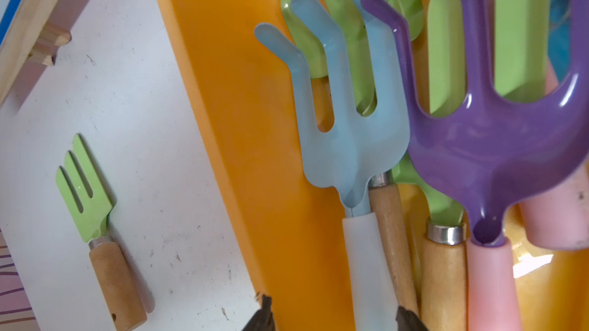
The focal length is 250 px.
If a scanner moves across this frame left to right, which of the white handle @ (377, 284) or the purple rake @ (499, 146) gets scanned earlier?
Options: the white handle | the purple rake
the white handle
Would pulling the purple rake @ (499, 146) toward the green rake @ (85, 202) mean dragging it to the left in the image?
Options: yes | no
yes
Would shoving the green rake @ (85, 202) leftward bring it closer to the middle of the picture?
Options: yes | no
no
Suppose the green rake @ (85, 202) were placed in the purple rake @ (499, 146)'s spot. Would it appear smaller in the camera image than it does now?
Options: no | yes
no
